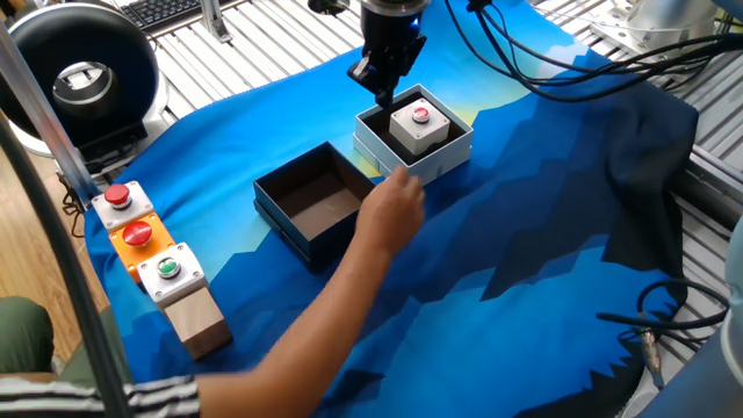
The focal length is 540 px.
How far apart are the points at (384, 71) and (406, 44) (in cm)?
4.3
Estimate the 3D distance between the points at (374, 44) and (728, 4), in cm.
37.4
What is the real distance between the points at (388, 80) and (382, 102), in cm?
4.3
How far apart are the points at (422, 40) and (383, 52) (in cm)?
7.5
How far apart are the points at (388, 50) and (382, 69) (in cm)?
2.9
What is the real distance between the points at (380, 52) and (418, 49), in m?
0.08
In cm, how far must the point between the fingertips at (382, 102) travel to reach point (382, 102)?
1.5
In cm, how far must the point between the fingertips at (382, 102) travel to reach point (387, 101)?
1.7
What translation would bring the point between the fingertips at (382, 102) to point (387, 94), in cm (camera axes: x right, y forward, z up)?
0.6, -2.8, 0.6
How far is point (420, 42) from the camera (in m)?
0.71
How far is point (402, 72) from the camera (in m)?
0.73
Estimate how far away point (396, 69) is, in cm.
70.6
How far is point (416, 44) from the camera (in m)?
0.71
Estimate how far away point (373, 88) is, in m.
0.70
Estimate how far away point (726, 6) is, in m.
0.36
